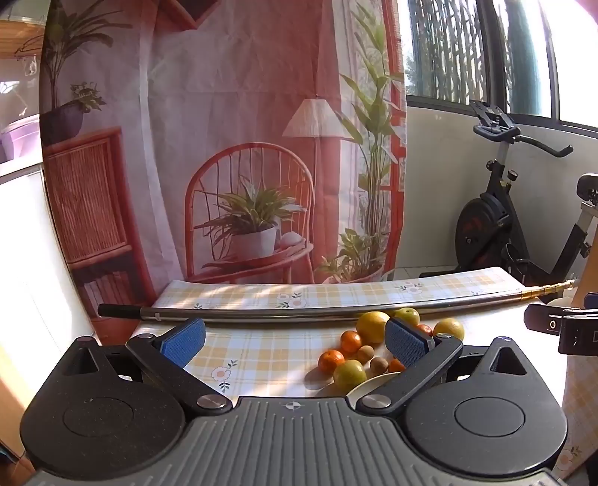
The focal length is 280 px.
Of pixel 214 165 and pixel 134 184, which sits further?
pixel 214 165

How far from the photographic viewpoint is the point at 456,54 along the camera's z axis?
47.58 inches

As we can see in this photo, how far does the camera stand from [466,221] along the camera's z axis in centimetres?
134.2

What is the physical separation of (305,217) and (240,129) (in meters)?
0.352

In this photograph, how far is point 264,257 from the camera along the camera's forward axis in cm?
83.9

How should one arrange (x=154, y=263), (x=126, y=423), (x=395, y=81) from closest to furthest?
(x=126, y=423)
(x=154, y=263)
(x=395, y=81)

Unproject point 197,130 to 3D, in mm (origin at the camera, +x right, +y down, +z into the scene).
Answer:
(-235, -298, 609)

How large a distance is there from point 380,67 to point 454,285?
0.813 meters

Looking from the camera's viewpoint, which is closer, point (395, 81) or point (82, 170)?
point (82, 170)

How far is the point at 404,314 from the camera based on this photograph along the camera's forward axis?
1.507 feet

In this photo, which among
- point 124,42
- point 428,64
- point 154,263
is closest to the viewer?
point 124,42

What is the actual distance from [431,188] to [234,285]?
51.41 inches

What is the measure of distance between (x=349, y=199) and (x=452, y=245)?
1004mm

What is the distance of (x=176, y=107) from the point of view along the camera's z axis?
0.559 m

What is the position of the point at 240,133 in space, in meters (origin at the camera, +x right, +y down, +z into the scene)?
(-0.139, -0.310, 0.670)

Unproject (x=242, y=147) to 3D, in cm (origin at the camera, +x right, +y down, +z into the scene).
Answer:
(-13.3, -27.4, 68.9)

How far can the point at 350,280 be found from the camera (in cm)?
110.9

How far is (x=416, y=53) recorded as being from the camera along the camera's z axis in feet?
4.155

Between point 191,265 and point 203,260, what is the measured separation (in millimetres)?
38

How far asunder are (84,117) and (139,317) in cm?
46.3

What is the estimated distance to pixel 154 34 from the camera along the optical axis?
0.450 metres

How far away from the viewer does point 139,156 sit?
1.804 feet

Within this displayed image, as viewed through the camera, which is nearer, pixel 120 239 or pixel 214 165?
pixel 120 239
